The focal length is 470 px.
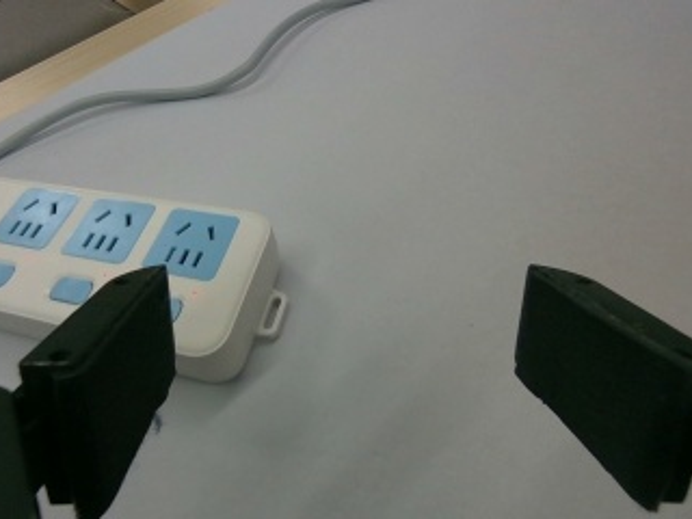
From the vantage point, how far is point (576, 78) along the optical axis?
29.9cm

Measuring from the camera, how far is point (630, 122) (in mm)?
274

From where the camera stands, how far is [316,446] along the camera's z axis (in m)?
0.176

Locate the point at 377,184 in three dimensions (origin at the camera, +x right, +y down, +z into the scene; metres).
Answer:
(0.016, -0.040, 0.254)

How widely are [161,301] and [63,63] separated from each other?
408 mm

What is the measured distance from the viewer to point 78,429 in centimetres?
6.4

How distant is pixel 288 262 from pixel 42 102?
24.2 centimetres

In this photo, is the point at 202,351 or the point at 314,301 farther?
the point at 314,301

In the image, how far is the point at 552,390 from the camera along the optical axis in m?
0.093

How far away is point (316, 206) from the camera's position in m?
0.247

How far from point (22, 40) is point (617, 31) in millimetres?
2291

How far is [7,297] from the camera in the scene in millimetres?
187

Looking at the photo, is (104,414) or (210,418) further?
(210,418)

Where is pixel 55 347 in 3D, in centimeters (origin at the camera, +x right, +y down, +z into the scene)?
(-4.4, 1.3, 6.6)

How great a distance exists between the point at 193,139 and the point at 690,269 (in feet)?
0.872

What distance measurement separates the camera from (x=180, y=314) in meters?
0.178

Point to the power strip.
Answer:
[100,269]

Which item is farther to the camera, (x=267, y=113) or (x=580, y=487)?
(x=267, y=113)
